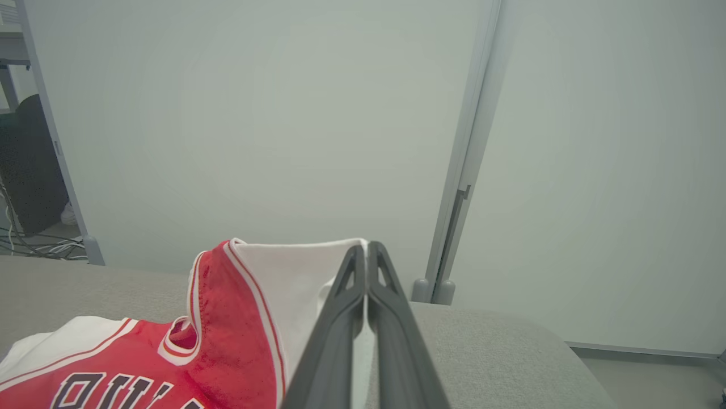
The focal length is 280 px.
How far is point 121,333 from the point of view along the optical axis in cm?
28.8

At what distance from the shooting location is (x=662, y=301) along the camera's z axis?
28.53 inches

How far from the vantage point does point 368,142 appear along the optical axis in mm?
619

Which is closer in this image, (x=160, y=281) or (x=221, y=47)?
(x=160, y=281)

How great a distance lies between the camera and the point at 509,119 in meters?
0.592

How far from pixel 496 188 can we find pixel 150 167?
2.682ft

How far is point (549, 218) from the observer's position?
65.8cm

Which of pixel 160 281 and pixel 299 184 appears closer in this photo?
pixel 160 281

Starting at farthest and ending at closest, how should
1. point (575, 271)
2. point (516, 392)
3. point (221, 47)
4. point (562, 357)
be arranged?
point (575, 271), point (221, 47), point (562, 357), point (516, 392)

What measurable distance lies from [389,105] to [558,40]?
14.03 inches

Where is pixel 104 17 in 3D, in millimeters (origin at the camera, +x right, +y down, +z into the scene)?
(-529, -381, 544)

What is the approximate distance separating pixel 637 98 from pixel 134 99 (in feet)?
3.551

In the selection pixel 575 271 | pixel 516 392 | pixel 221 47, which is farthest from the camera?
pixel 575 271

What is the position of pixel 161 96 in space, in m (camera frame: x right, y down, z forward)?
(-0.433, -0.231, 0.596)

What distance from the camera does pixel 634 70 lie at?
1.798 ft

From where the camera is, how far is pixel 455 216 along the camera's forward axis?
0.669 meters

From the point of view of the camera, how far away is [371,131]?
611mm

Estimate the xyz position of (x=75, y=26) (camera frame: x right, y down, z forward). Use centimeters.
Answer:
(-60.2, -36.9, 55.1)

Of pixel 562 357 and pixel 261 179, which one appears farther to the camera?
pixel 261 179

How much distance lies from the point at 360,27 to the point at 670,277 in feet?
3.244

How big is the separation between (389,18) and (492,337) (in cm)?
58.3

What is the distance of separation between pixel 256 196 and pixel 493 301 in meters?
0.673

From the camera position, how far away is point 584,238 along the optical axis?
0.671 meters
